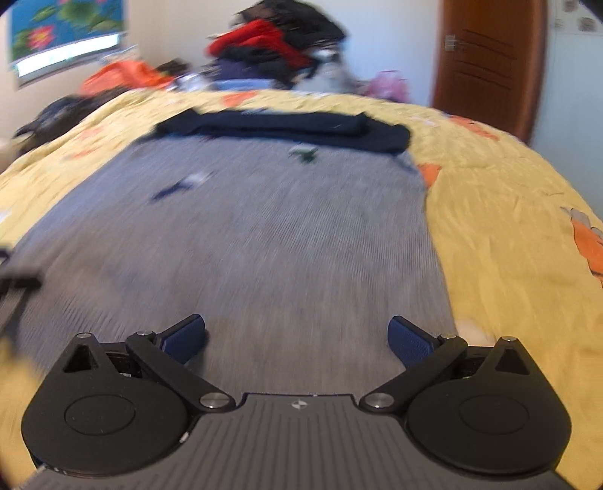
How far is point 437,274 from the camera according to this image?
0.562 ft

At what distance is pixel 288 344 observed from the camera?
136mm

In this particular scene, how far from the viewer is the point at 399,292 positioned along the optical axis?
0.530 ft

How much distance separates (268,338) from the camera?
0.14 meters

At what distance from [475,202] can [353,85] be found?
185.2cm

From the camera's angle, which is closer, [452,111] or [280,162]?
[280,162]

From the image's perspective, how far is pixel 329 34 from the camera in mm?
1620

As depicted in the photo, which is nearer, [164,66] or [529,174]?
[529,174]

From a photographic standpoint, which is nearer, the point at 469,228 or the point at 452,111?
the point at 469,228

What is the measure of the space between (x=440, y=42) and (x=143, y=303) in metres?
2.43

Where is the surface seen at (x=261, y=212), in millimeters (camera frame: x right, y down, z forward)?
(-31, -34, 231)

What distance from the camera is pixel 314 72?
1612 mm

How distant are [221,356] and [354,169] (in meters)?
0.25

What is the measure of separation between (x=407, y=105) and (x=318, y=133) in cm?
41.7

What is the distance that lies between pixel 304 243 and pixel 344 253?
0.03 m

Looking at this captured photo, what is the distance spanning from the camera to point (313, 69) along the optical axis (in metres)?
1.61

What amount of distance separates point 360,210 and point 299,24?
6.477 feet

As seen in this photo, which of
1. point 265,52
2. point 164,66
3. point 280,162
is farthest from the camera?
point 164,66

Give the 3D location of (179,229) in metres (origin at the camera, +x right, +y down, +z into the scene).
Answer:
(-0.096, -0.019, 0.211)

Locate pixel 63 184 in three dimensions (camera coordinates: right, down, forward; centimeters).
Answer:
(-36.4, -10.7, 31.2)

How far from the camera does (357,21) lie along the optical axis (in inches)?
63.94

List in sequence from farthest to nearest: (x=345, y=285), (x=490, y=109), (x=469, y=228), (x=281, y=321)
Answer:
(x=490, y=109)
(x=469, y=228)
(x=345, y=285)
(x=281, y=321)

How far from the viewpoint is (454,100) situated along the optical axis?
1.75 m
